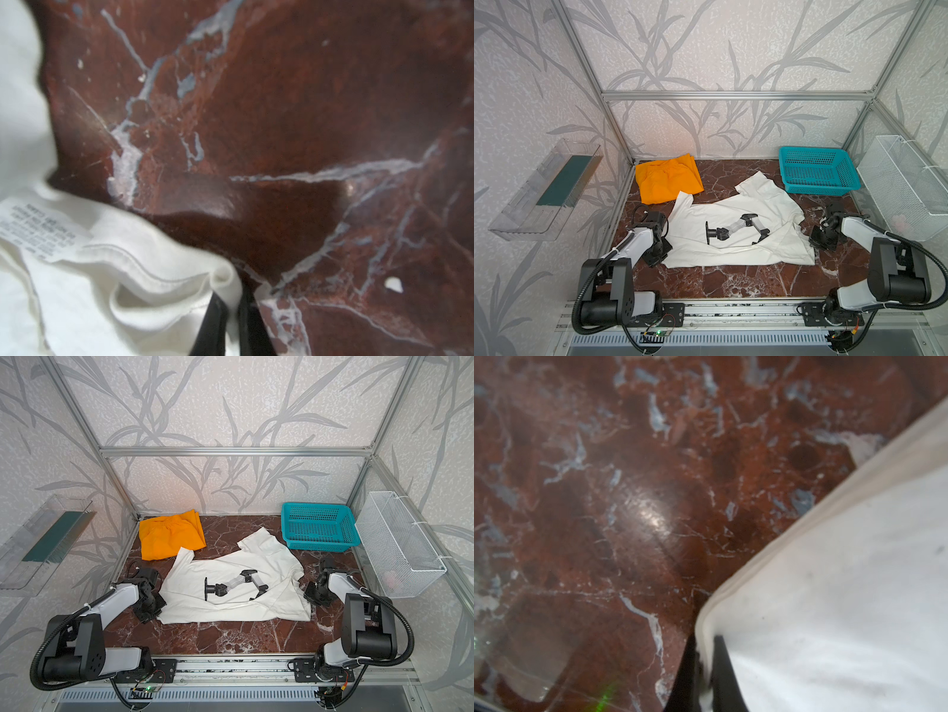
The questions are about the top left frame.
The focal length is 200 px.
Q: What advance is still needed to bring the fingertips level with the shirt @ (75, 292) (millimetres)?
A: 6 millimetres
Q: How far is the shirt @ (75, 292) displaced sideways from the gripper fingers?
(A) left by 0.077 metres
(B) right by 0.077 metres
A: A
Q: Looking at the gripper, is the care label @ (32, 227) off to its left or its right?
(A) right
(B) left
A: B
